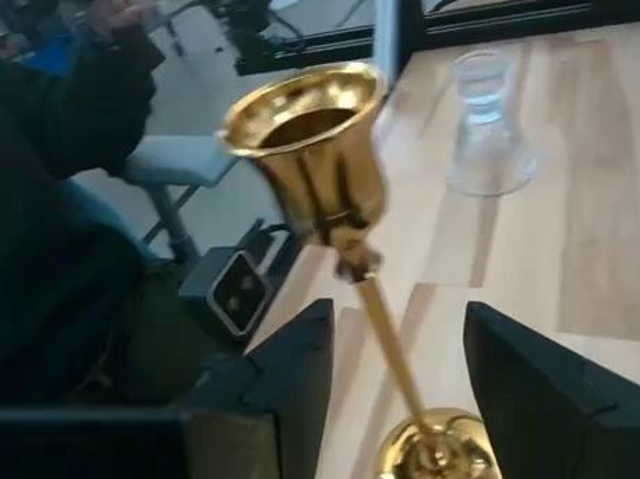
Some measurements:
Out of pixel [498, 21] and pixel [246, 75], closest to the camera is pixel [498, 21].
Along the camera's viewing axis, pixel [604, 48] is 16 inches out.
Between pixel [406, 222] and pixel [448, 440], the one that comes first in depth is pixel [448, 440].
